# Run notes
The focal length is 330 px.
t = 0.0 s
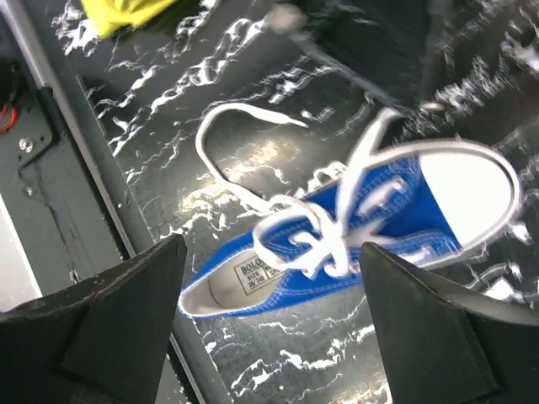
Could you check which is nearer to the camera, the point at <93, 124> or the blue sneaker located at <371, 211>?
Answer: the blue sneaker located at <371, 211>
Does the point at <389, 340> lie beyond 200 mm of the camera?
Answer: nope
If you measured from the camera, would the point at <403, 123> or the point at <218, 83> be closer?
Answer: the point at <403, 123>
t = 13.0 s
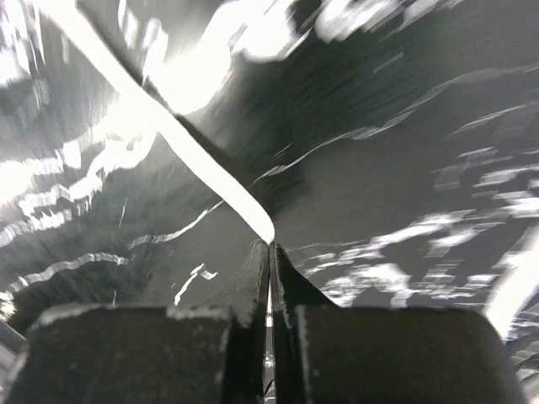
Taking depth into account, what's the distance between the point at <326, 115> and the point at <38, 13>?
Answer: about 113 mm
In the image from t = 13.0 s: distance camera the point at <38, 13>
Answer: about 117 mm
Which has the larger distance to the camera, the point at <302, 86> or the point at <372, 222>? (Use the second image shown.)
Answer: the point at <372, 222>
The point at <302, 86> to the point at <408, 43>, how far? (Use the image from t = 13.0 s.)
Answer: about 44 mm
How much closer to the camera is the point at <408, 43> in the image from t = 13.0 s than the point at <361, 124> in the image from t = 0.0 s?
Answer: 153 mm
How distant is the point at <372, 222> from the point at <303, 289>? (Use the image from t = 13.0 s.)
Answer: about 86 mm
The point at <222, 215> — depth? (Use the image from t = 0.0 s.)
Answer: about 317 mm
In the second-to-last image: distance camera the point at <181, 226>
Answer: about 330 mm
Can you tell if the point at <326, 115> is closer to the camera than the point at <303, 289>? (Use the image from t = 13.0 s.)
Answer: nope
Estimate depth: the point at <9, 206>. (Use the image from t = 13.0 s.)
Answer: about 152 mm
